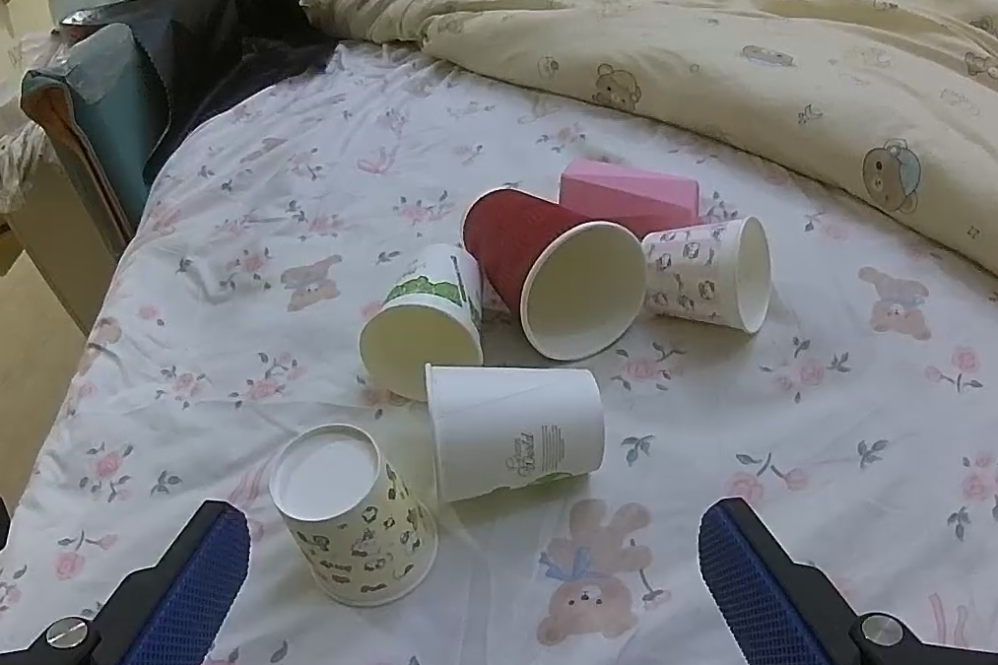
Query: A tight bounding box around the pink-print cup at <705, 270> must grow to also include the cream patterned cup at <356, 518>. Which side edge has to be pushed outward, the right or left one?
Result: left
Query: If tape were laid horizontally from the left edge of the picture, which would it reach only using more tape, the red cup at <558, 270> or the cream patterned cup at <356, 518>?
Result: the red cup
Query: A caption banner slides in from one edge of the photo. From which edge, top or bottom, must it come to cover the green-print cup at <425, 319> before the cream patterned cup at <356, 518>?
Result: top
Query: In which direction, right or left, would the pink-print cup at <705, 270> travel across the frame if it were taken away from the middle?
Result: right
Query: If y grows downward from the top of the photo, does the cream patterned cup at <356, 518> have a smaller y than the green-print cup at <425, 319>?
Result: no
